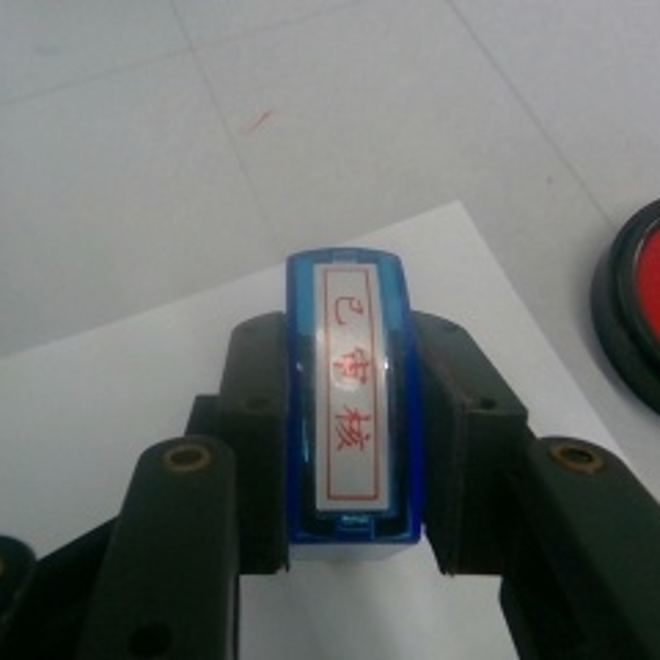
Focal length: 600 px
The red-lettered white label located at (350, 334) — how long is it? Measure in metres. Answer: 0.036 metres
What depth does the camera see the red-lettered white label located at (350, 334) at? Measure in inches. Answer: 3.4 inches
